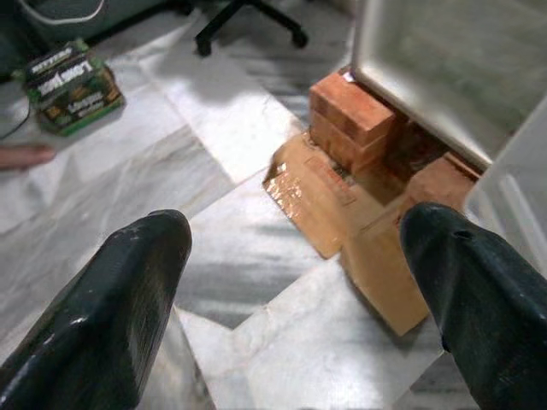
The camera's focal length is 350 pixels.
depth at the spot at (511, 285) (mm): 61
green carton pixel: (73, 85)
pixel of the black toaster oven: Not found.
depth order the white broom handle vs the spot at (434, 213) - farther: No white broom handle in view.
